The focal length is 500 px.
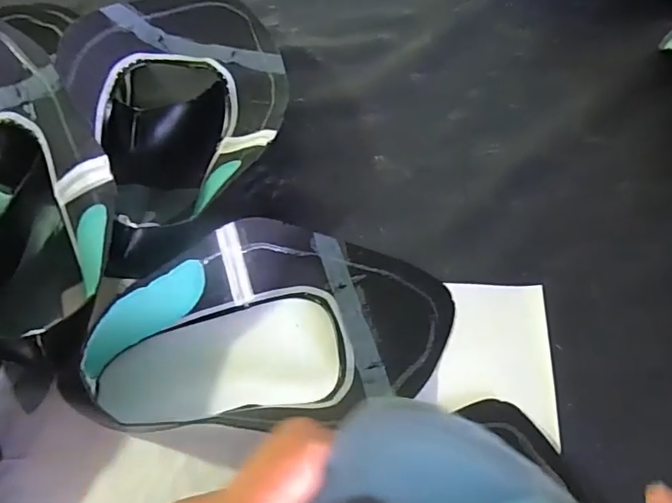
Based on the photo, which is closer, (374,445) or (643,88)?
(374,445)

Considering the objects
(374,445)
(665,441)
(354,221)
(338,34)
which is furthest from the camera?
(338,34)

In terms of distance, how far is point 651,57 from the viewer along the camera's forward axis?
44.8cm

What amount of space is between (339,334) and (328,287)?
0.038 m

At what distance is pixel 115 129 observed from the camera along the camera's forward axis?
398mm

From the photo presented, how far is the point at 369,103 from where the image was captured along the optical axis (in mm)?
465

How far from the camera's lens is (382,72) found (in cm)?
48.1

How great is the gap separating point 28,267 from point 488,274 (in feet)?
1.179

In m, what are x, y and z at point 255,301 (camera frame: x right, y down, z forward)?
(-0.060, 0.038, 0.376)

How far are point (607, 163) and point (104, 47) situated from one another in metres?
0.421

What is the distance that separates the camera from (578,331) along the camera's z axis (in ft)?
1.167

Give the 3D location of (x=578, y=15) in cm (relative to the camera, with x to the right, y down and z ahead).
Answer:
(23.6, -23.0, 48.6)

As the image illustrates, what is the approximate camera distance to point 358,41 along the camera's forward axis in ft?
1.649

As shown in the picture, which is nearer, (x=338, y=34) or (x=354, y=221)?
(x=354, y=221)

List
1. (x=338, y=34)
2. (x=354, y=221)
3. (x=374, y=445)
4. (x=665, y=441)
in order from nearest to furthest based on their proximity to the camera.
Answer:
(x=374, y=445) → (x=665, y=441) → (x=354, y=221) → (x=338, y=34)

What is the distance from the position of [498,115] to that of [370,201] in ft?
0.473

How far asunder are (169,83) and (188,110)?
0.343ft

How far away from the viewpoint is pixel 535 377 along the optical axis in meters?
0.342

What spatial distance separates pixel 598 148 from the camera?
42.8 cm

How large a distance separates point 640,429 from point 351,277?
0.714ft

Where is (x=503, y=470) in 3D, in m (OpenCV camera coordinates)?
(0.060, 0.078, 0.178)

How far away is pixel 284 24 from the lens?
0.514m
